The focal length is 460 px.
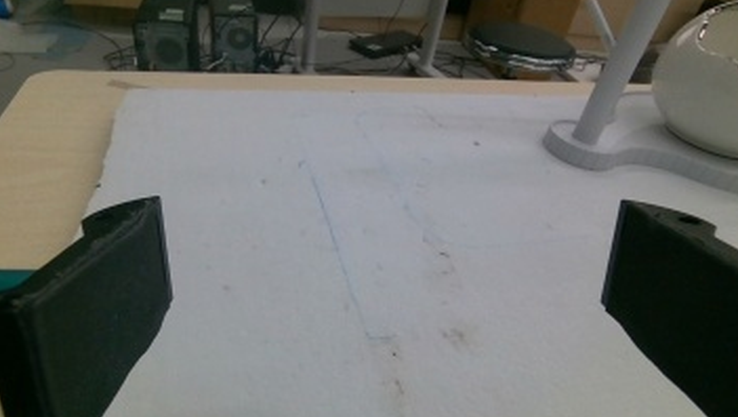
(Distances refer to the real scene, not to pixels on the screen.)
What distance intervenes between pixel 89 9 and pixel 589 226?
260.7 centimetres

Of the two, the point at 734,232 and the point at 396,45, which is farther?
the point at 396,45

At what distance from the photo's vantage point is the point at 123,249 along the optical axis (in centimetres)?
7.2

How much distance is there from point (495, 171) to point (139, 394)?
273 mm

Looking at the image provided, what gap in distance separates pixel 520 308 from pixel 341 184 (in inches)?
5.26

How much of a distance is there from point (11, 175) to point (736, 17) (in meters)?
0.572

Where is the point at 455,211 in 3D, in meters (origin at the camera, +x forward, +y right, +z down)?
(0.302, 0.056, 0.002)

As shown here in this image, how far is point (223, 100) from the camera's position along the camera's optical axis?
373 mm

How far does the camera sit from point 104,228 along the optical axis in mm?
73

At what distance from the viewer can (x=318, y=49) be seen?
226.4cm

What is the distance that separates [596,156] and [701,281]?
0.327 meters

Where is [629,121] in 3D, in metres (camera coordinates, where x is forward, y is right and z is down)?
(0.431, 0.239, -0.081)

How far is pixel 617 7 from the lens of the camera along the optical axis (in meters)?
2.815

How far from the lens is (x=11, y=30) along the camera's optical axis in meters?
1.940

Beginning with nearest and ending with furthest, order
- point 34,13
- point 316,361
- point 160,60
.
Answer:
point 316,361 → point 160,60 → point 34,13

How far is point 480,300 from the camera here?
0.805 feet

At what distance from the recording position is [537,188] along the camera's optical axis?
0.340 metres

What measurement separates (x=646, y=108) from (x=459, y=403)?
0.399 meters

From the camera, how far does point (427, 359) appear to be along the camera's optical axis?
212 millimetres

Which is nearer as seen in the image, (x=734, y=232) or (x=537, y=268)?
(x=537, y=268)

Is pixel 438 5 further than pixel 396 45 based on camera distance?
No

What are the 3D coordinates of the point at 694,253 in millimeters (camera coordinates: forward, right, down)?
(76, 52, 7)

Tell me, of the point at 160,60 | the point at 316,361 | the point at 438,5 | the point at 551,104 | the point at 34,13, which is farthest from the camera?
the point at 34,13
